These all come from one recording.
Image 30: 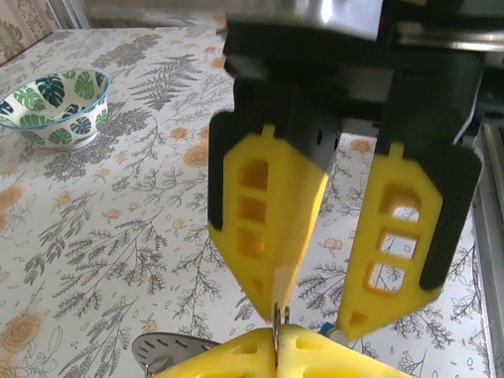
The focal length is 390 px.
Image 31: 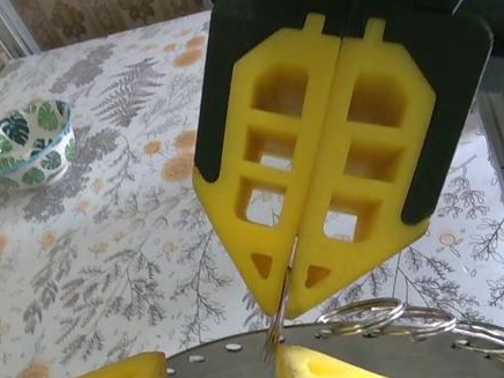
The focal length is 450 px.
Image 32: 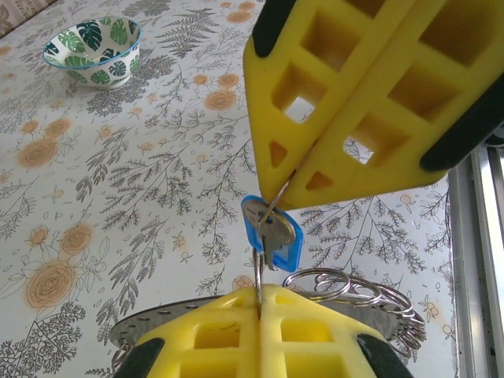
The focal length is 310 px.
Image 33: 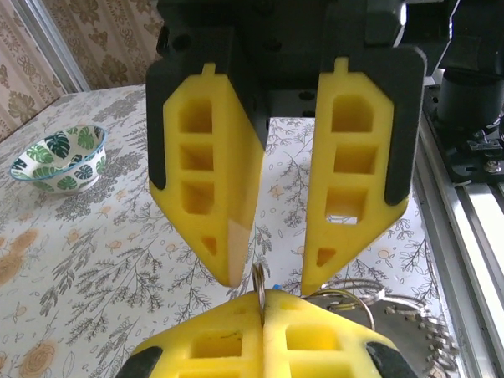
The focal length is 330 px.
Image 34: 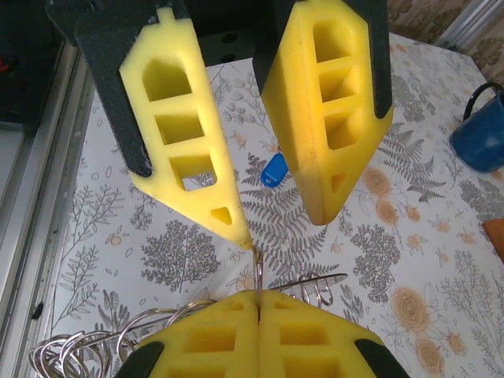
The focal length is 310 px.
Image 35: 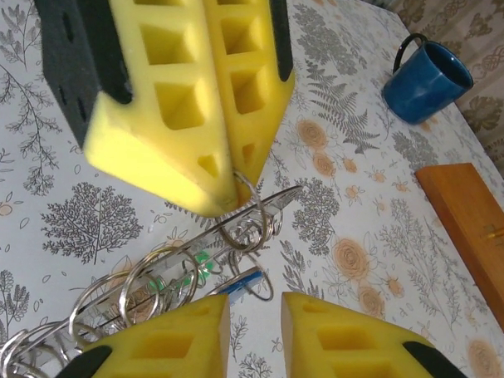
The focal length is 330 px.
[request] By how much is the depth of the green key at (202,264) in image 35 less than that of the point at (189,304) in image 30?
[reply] 0.038 m
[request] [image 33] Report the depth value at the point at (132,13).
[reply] 0.672 m
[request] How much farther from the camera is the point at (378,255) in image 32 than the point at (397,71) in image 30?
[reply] 0.149 m
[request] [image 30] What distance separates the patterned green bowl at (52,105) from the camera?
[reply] 0.481 m
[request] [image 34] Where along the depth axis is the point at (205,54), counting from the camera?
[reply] 0.120 m
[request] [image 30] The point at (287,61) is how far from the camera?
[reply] 0.108 m
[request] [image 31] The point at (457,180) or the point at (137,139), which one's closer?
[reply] the point at (457,180)
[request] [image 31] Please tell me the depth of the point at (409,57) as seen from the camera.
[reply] 0.087 m
